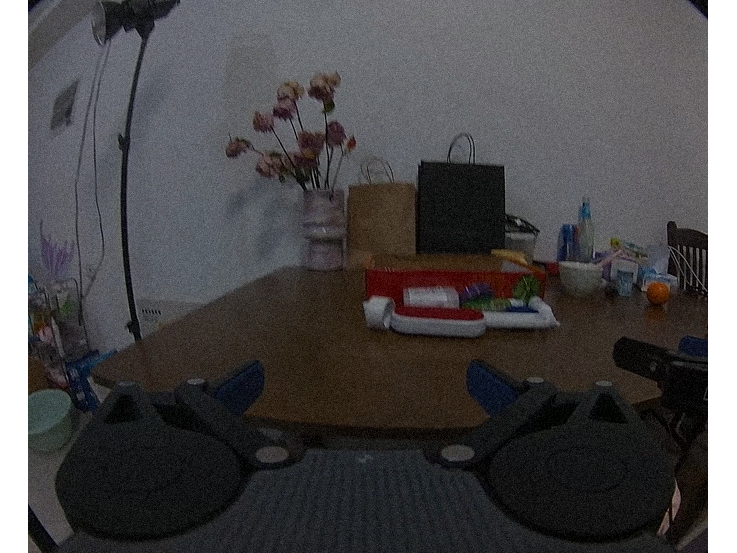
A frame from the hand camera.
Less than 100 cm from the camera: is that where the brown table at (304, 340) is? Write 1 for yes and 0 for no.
1
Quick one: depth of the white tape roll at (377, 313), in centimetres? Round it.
Depth: 43 cm.
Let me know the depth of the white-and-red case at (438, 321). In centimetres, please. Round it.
Around 40 cm.
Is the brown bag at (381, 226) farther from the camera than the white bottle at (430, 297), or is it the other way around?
It's the brown bag.
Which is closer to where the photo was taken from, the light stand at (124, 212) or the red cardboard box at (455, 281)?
It's the red cardboard box.
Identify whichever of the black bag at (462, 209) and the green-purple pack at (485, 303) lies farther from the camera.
The black bag is the more distant one.
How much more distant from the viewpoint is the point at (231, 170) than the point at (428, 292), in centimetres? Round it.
The point at (231, 170) is 53 cm farther back.
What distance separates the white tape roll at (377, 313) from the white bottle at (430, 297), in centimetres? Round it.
Just about 9 cm.
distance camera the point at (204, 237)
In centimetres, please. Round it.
The depth is 107 cm.
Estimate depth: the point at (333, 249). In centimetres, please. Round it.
The camera is 94 cm from the point at (333, 249).
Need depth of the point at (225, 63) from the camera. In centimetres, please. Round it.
Estimated at 92 cm.
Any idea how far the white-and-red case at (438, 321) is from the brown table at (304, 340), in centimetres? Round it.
18 cm or so.
